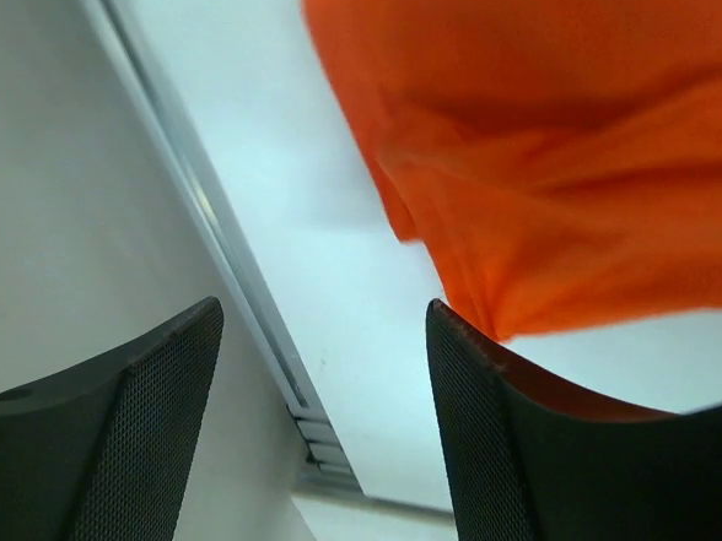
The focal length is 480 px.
Operator: Which direction, left or right, do you sweep the metal rail at pixel (x=211, y=228) to get it farther from the gripper, as the camera sees it? Return JSON.
Robot: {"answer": "left"}
Operator: If this image were split down the middle into two tiles, which tile would hold the part of the cloth at pixel (x=561, y=150), right or left? Return JSON.
Robot: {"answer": "right"}
